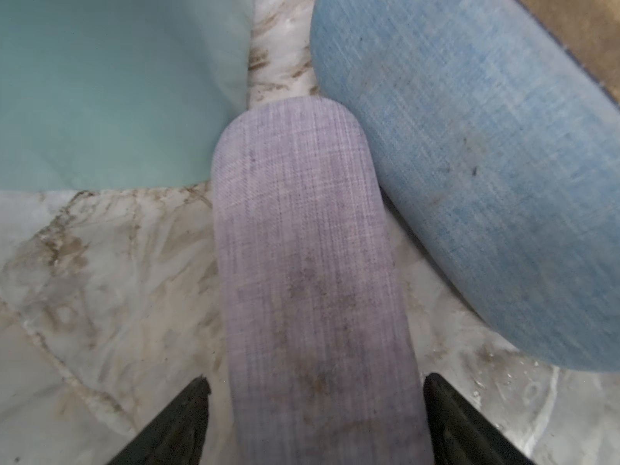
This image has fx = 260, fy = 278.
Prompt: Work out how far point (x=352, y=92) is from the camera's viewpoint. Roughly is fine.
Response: 10 cm.

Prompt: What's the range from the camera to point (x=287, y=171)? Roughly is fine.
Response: 9 cm.

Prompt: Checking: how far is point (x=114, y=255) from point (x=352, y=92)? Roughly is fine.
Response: 13 cm.

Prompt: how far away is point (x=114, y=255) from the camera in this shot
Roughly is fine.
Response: 13 cm.

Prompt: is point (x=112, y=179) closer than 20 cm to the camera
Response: Yep.

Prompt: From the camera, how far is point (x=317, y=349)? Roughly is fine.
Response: 8 cm.

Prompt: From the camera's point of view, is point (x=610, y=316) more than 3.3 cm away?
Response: Yep.

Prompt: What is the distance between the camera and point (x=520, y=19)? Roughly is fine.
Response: 7 cm.

